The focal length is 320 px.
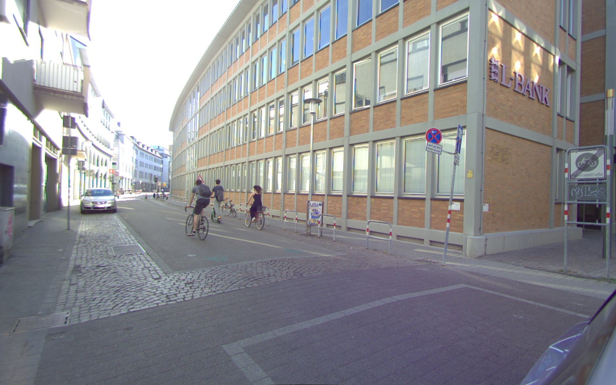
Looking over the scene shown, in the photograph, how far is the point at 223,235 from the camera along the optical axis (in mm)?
9926

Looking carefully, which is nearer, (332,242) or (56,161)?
(332,242)

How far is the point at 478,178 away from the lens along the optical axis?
8533mm

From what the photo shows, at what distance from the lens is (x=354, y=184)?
12.6 metres

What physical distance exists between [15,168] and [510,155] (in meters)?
14.2

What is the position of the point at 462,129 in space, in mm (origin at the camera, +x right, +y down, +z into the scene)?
(3762, -1360, 7559)

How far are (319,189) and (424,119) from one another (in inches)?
237

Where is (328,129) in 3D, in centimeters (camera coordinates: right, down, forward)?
(107, -250, 1399)

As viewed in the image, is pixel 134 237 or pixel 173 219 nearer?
pixel 134 237

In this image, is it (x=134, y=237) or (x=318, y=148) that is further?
(x=318, y=148)

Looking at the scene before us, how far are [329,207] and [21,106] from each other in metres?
10.7

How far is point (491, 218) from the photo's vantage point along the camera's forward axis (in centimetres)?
906

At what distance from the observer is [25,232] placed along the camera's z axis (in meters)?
9.62

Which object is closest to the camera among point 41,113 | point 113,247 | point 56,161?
point 113,247

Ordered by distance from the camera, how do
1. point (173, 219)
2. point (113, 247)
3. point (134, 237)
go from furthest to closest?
point (173, 219)
point (134, 237)
point (113, 247)

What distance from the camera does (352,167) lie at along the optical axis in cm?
1279

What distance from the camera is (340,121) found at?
13.3 metres

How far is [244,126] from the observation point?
2249cm

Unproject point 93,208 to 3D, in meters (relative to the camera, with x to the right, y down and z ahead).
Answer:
(-11.77, 1.08, 17.85)

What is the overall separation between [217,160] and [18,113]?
1894cm

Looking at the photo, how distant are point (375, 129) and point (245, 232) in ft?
19.3

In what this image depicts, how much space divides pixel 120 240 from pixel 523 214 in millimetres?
12326

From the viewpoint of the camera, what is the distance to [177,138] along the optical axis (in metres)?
52.5
